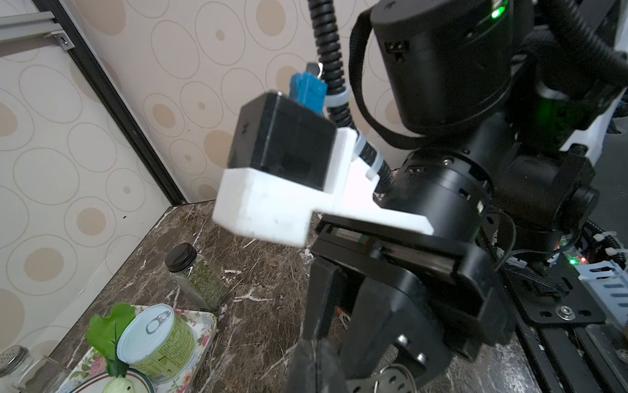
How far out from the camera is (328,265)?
147 mm

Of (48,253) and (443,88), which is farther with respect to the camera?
(48,253)

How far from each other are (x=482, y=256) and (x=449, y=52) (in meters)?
0.08

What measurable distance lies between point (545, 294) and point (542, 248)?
0.169 ft

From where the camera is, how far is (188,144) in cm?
69.4

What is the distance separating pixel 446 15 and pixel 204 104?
62.6 centimetres

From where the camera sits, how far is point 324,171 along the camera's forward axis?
9.8 centimetres

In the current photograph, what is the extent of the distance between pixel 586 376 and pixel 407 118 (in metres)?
0.31

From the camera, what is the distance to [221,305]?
41.6 centimetres

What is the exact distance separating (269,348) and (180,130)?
0.56 m

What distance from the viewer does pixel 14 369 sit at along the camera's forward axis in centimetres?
32.9

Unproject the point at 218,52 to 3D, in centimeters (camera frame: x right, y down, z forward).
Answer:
(-20.2, -28.3, 55.7)

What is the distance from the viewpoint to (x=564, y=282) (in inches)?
11.80

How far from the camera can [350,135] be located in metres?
0.10

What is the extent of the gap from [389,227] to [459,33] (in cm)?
8.0

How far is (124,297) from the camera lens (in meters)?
0.49

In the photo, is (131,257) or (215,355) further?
(131,257)

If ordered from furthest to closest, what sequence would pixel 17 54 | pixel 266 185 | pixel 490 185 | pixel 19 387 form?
pixel 17 54
pixel 19 387
pixel 490 185
pixel 266 185

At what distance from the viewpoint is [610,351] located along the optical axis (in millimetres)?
250

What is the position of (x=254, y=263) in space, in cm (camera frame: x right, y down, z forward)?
(-11.0, 11.6, 47.1)

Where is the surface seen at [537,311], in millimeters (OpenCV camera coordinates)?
(252, 122, 288)

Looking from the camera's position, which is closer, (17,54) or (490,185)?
(490,185)

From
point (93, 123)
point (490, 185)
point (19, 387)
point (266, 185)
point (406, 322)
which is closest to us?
point (266, 185)
